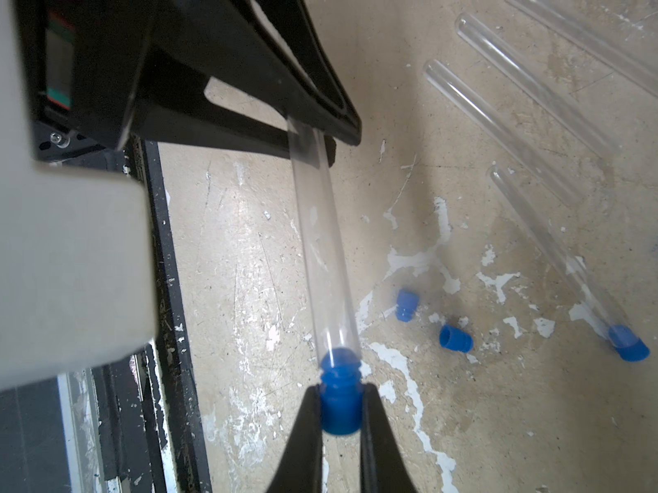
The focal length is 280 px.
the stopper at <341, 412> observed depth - 83 millimeters.
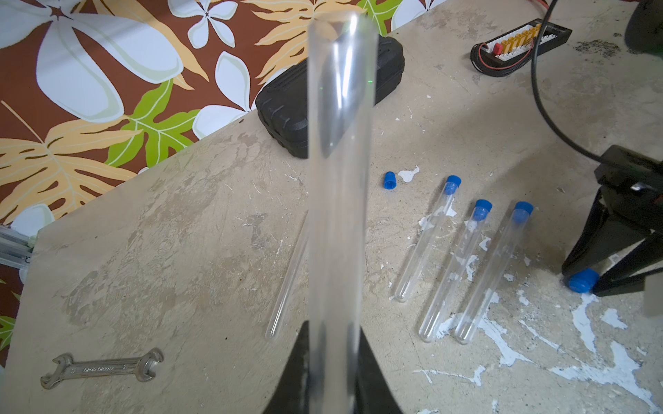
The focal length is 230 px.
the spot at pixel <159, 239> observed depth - 350 millimeters.
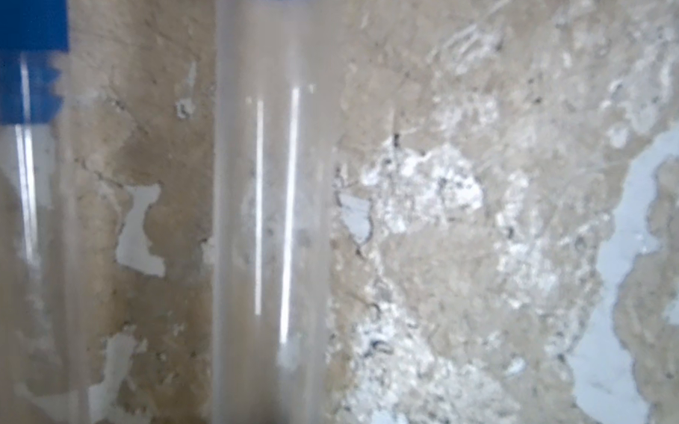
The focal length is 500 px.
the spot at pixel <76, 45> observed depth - 78 millimeters.
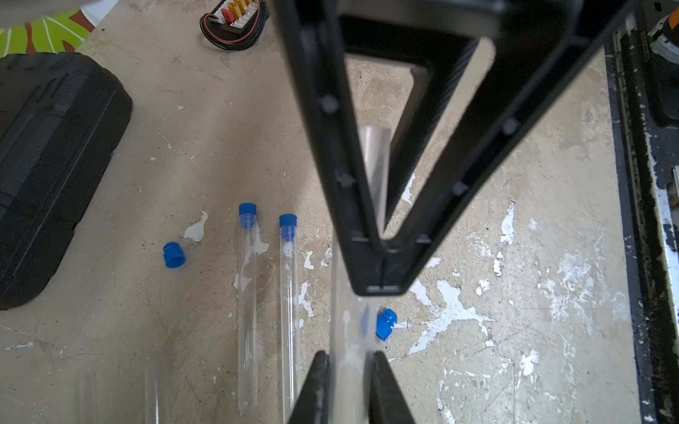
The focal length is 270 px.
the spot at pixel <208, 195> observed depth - 291 millimeters.
